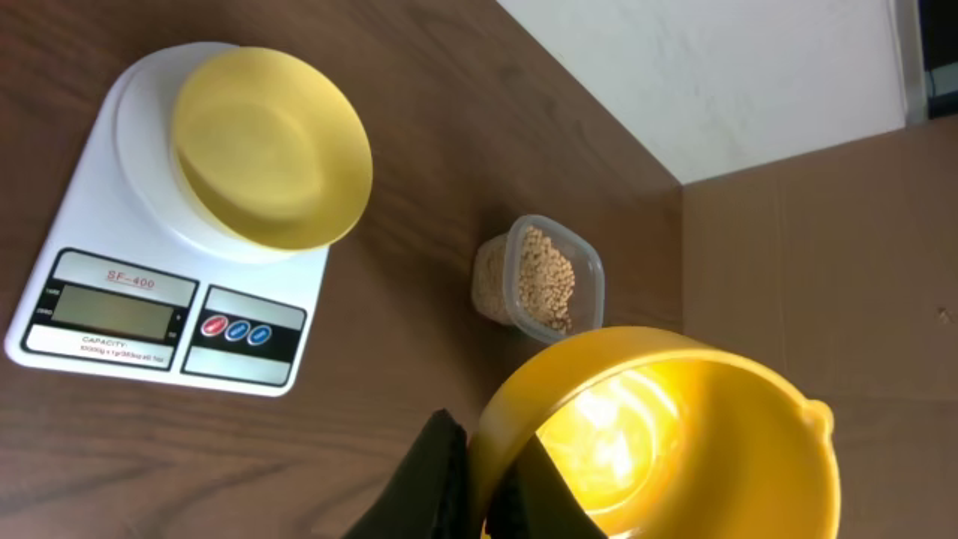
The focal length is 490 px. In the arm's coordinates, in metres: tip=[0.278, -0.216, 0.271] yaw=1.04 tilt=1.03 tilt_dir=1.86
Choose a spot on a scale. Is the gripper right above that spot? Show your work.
Scale: at (160, 301)
Where the gripper would land: (115, 396)
Gap right in the image ≈ 0.010 m
Gap up in the image ≈ 0.054 m
Image right, in the arm's axes = (cos(yaw), sin(yaw)) = (cos(1.04), sin(1.04)) = (0.506, 0.862)
Image up, in the arm's axes = (-sin(yaw), cos(yaw)) = (-0.862, 0.506)
Move = gap right * image right + gap up * image up = 0.010 * (0.506, 0.862) + 0.054 * (-0.862, 0.506) = (-0.041, 0.036) m
New position = tip + move = (0.278, -0.216) + (-0.041, 0.036) = (0.237, -0.180) m
Distance to move = sqrt((-0.041)^2 + 0.036^2) = 0.055 m
Lined up (within 0.02 m)? 0.055 >= 0.02, so no
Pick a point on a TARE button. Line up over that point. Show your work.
TARE button: at (237, 330)
Where the gripper would land: (115, 396)
Gap right in the image ≈ 0.055 m
Gap up in the image ≈ 0.042 m
Image right, in the arm's axes = (cos(yaw), sin(yaw)) = (cos(1.04), sin(1.04)) = (0.506, 0.862)
Image up, in the arm's axes = (-sin(yaw), cos(yaw)) = (-0.862, 0.506)
Move = gap right * image right + gap up * image up = 0.055 * (0.506, 0.862) + 0.042 * (-0.862, 0.506) = (-0.008, 0.069) m
New position = tip + move = (0.278, -0.216) + (-0.008, 0.069) = (0.270, -0.147) m
Distance to move = sqrt((-0.008)^2 + 0.069^2) = 0.069 m
Lined up to begin with (within 0.02 m)? 0.069 >= 0.02, so no
